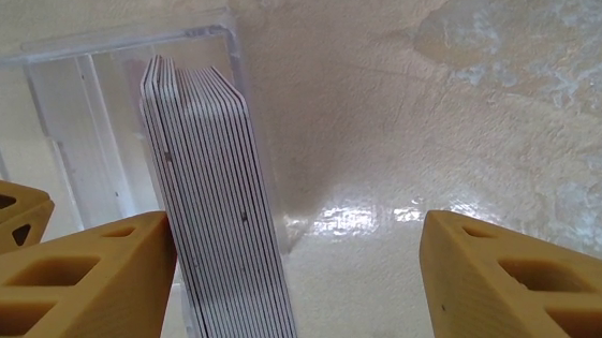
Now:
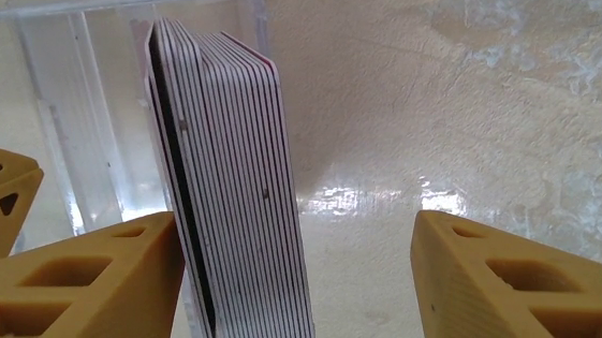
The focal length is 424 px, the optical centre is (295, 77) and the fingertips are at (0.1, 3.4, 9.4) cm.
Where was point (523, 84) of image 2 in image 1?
[507, 100]
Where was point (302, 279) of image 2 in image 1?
[282, 290]
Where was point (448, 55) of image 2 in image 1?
[432, 75]
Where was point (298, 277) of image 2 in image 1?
[279, 289]
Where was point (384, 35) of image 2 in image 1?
[370, 60]
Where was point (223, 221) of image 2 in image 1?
[208, 243]
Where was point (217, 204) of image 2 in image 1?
[201, 227]
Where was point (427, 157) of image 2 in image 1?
[420, 175]
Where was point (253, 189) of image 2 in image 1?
[233, 212]
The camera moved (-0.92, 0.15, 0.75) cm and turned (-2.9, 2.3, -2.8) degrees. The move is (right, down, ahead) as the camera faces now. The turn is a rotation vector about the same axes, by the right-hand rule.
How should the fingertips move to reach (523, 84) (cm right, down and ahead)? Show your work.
In image 1: (507, 100)
Lens distortion: small
Without the rotation = (507, 100) rotated by (2.9, -2.3, 2.8) degrees = (485, 88)
Disparity in x = 485 - 523 = -38 px
Pixels from centre = 485 - 295 = 190 px
Depth = (focal length * move right - pixels from centre * move ahead) / disparity = (424 * (-0.92) - 190 * 0.75) / (-38) = (-390.08 - 142.5) / (-38) = -532.58 / (-38) = 14.0 cm
Right of the camera = (x - centre x) * depth / focal length = (523 - 295) * 14.0 / 424 = 7.5 cm
Down from the camera = (y - centre y) * depth / focal length = (84 - 77) * 14.0 / 424 = 0.2 cm
From the fingertips = (right, down, depth) - fingertips = (7.5, 0.2, 14.0) - (0.1, 3.4, 9.4) = (7.4, -3.2, 4.6) cm
Between the fingers? no
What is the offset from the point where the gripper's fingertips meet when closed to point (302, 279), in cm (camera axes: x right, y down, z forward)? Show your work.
In image 1: (282, 290)
Lens distortion: small
Without the rotation = (282, 290) rotated by (2.9, -2.3, 2.8) degrees = (256, 263)
Disparity in x = 256 - 302 = -46 px
Pixels from centre = 256 - 295 = -39 px
Depth = (focal length * move right - pixels from centre * move ahead) / disparity = (424 * (-0.92) - (-39) * 0.75) / (-46) = (-390.08 - (-29.25)) / (-46) = -360.83 / (-46) = 7.8 cm
Right of the camera = (x - centre x) * depth / focal length = (302 - 295) * 7.8 / 424 = 0.1 cm
Down from the camera = (y - centre y) * depth / focal length = (279 - 77) * 7.8 / 424 = 3.7 cm
From the fingertips = (right, down, depth) - fingertips = (0.1, 3.7, 7.8) - (0.1, 3.4, 9.4) = (0.0, 0.3, -1.6) cm
Between the fingers? yes
